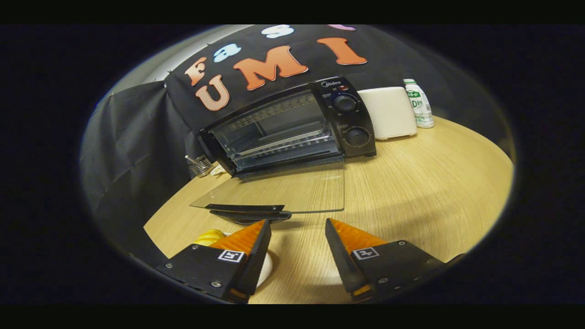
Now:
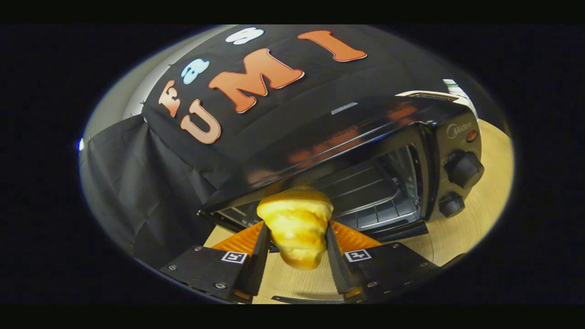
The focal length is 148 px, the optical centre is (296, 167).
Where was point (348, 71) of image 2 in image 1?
[344, 72]
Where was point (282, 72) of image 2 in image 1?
[292, 66]
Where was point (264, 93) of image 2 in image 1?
[273, 78]
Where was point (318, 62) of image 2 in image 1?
[322, 62]
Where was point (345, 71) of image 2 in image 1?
[341, 71]
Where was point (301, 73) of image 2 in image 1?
[306, 68]
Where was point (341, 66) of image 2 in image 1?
[339, 68]
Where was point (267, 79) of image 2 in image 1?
[279, 69]
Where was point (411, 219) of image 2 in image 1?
[332, 150]
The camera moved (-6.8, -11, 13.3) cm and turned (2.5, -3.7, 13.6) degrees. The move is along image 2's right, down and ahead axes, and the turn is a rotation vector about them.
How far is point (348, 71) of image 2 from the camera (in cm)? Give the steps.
In image 1: (344, 72)
Lens distortion: too large to triangulate
Depth ≈ 41.2 cm
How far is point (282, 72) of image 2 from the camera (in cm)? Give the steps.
In image 1: (292, 66)
Lens distortion: too large to triangulate
Depth ≈ 45.6 cm
